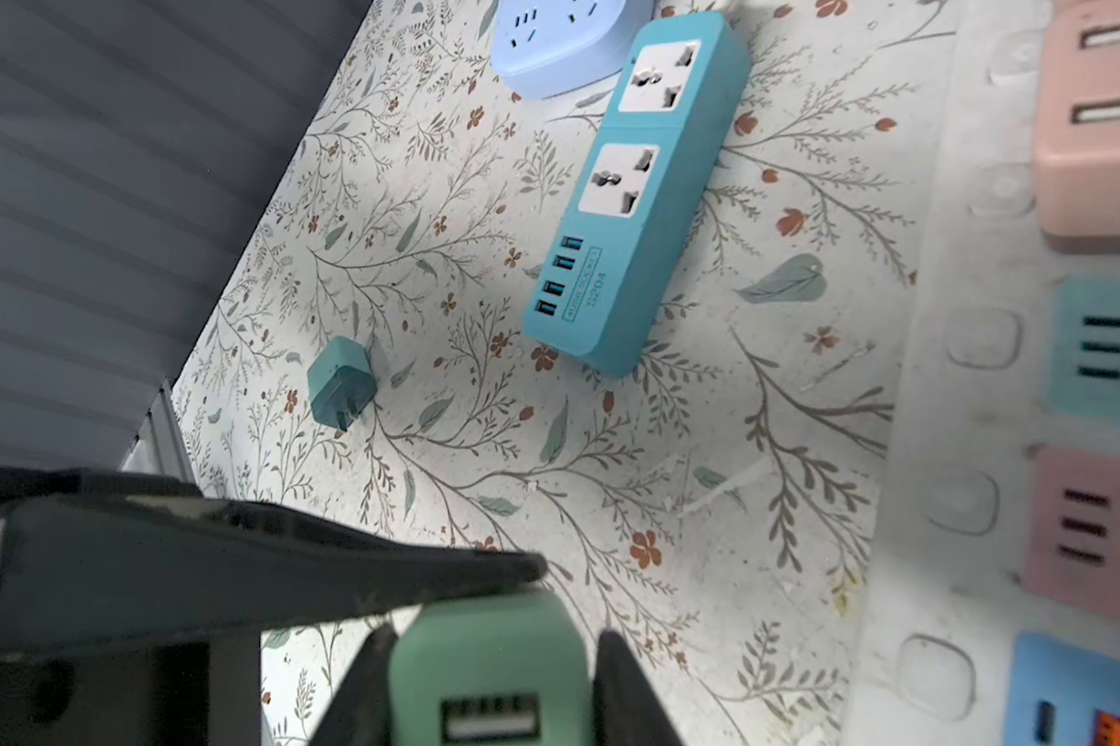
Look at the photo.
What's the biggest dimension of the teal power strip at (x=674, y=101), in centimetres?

about 15.8 cm

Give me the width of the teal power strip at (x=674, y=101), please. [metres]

about 0.055 m

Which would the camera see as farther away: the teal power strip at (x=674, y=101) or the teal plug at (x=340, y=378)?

the teal plug

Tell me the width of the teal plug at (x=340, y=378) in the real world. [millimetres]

about 46 mm

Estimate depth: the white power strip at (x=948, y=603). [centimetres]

about 15.6 cm

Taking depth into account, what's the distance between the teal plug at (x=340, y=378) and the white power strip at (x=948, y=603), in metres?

about 0.330 m

